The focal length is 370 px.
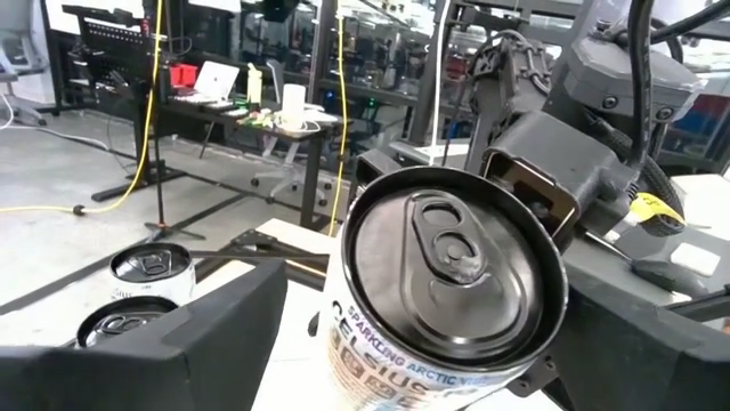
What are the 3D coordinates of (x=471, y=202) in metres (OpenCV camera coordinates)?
(0.027, -0.002, 0.097)

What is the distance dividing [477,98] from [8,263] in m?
2.269

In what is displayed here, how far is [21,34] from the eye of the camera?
327.9 cm

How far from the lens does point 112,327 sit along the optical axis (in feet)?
0.707

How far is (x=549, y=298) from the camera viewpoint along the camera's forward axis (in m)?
0.089

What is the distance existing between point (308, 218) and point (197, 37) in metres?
2.341

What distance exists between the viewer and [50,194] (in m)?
2.352

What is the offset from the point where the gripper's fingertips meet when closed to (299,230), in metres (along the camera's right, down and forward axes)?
(-0.156, 0.025, 0.672)

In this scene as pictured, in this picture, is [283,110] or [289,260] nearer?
[289,260]

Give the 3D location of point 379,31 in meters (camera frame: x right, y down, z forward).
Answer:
(0.097, -1.594, 3.301)

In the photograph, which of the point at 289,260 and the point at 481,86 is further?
the point at 289,260

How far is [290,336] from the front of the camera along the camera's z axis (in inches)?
19.84

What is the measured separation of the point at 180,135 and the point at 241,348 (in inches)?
157.53

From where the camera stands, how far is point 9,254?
5.884 ft

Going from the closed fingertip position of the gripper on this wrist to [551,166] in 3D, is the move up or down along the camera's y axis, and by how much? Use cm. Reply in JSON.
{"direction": "up", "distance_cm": 3.7}

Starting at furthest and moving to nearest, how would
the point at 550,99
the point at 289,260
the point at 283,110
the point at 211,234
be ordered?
the point at 211,234 > the point at 283,110 > the point at 289,260 > the point at 550,99

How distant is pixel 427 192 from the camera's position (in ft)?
0.312

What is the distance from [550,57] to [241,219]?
232.3cm

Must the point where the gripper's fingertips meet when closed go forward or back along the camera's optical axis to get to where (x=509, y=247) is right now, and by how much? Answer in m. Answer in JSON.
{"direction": "back", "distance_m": 0.019}

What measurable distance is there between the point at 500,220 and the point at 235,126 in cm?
196.0

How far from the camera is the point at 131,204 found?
2.420m

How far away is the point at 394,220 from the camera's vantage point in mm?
90

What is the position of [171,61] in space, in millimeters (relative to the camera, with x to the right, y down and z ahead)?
(-1112, -836, 2069)

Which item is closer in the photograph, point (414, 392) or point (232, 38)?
point (414, 392)

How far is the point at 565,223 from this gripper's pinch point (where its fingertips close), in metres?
0.092

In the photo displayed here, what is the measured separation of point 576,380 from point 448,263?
0.129ft

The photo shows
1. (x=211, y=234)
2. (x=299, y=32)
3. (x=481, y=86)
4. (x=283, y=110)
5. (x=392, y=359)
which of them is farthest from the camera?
(x=299, y=32)
